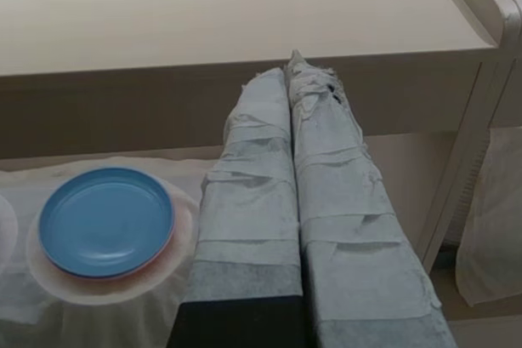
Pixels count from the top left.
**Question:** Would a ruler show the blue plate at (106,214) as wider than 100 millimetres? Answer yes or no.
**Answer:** Yes

